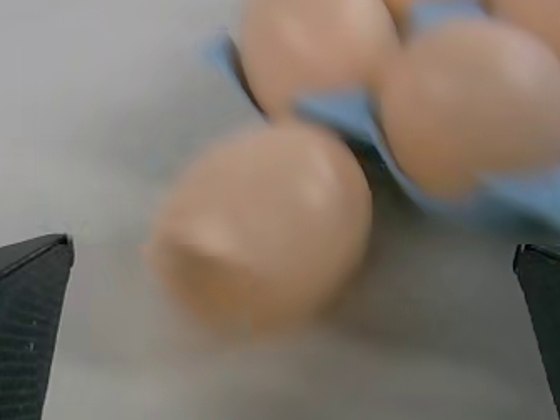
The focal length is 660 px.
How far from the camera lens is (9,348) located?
0.074 meters

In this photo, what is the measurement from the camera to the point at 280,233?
4.50 inches

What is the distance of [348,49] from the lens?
0.511ft

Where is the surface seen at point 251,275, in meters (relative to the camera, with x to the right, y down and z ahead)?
(-0.005, 0.011, 0.112)

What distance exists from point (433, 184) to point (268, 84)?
0.162 ft

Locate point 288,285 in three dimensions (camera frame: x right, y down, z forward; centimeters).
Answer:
(0.1, 1.3, 11.5)

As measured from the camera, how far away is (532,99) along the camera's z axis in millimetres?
130

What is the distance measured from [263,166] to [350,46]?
2.03 inches

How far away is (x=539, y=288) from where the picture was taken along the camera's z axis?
0.098 meters

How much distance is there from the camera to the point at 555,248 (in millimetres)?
99

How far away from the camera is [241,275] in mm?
112

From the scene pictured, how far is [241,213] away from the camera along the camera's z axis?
115 millimetres

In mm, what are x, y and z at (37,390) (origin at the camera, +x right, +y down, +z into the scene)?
(-32, 24, 85)

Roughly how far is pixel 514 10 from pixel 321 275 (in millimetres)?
88

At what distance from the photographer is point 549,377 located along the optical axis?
9.4 cm
